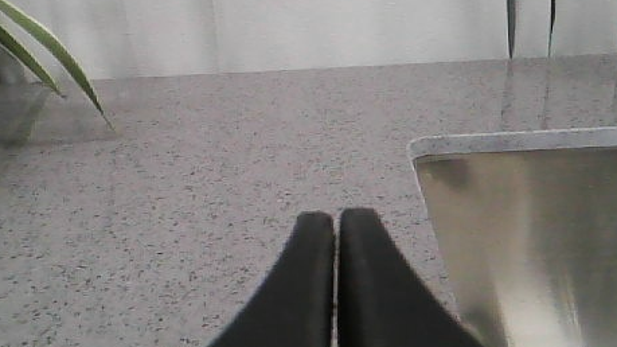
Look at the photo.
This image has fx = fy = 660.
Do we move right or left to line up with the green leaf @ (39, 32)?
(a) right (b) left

b

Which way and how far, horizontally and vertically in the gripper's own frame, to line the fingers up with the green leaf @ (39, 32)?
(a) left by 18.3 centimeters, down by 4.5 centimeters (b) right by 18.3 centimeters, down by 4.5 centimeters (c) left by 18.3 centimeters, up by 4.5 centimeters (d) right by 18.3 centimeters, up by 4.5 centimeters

a

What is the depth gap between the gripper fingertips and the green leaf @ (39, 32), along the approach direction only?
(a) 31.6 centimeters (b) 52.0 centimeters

a

